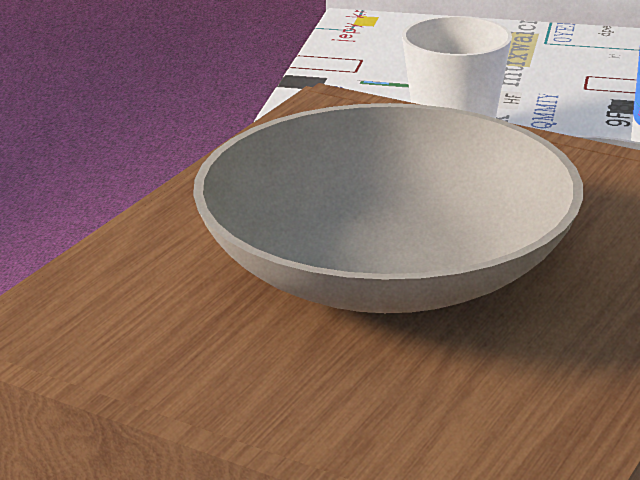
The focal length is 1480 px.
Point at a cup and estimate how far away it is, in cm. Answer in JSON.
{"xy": [457, 72], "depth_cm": 114.6}
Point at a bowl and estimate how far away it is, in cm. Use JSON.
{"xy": [388, 204], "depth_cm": 50.2}
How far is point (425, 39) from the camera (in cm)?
121.0
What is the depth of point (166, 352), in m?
0.431
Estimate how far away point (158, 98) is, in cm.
332.6
